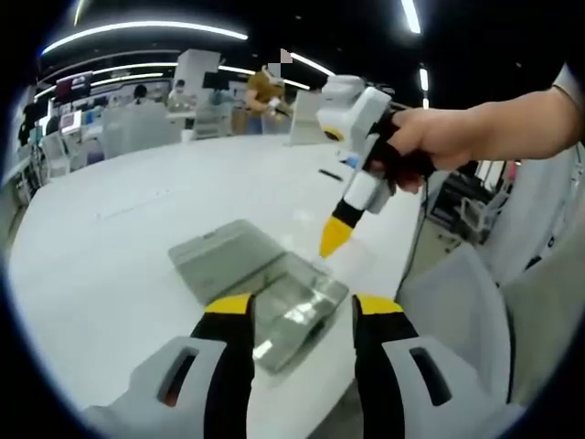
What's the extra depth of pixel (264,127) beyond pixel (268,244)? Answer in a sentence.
How much farther pixel (264,127) is than pixel (268,244) from the camera: 112.1 cm.
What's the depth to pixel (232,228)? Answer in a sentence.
The range from the camera to pixel (232,228) is 34.2 cm.
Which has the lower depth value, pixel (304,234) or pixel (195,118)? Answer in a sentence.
Pixel (304,234) and pixel (195,118) differ in depth, and the closer of them is pixel (304,234).
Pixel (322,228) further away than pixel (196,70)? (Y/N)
N.
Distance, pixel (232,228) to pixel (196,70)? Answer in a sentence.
The distance from pixel (232,228) to pixel (196,70) is 440.6 cm.
